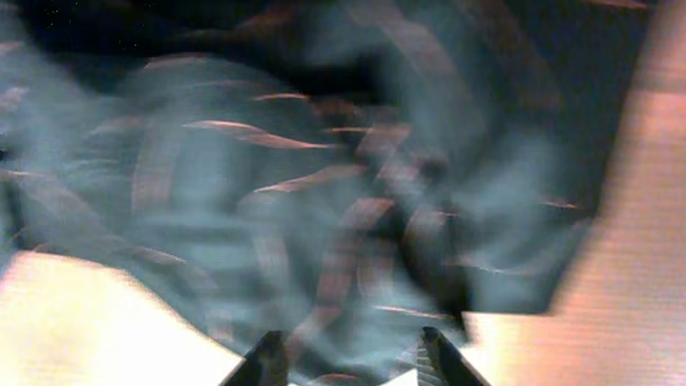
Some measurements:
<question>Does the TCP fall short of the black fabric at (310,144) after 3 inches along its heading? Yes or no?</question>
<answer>no</answer>
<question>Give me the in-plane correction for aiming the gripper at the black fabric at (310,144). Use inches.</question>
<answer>0.5 left and 1.2 up</answer>
